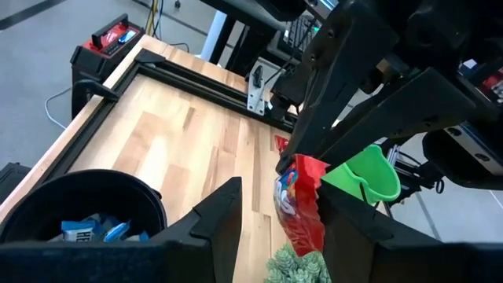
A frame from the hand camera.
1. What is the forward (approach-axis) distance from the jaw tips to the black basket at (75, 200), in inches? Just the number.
6.4
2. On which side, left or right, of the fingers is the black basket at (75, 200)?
left
